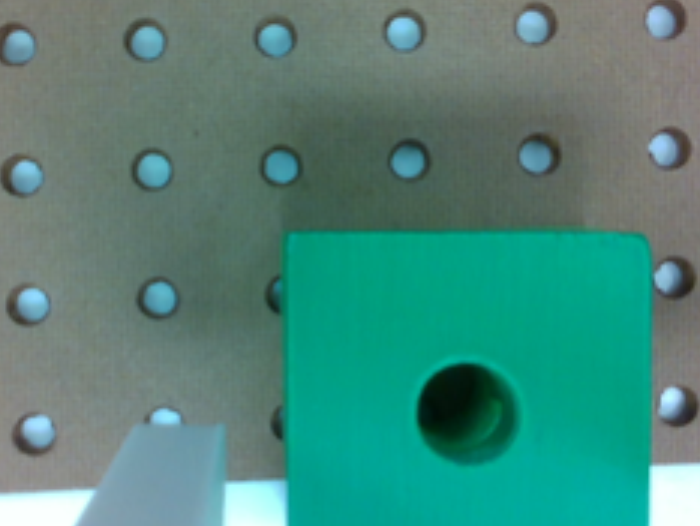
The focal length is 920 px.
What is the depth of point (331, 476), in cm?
14.7
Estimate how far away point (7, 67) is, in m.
0.17
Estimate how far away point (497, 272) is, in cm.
14.6
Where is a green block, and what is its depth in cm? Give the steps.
Pixel: (422, 341)
Edge pixels: (286, 402), (650, 402)
Apparent size = 650 − 286 = 364 px
Actual size ≈ 5.7 cm
Depth = focal length × actual size ÷ apparent size = 920 × 5.7 ÷ 364 = 14.4 cm
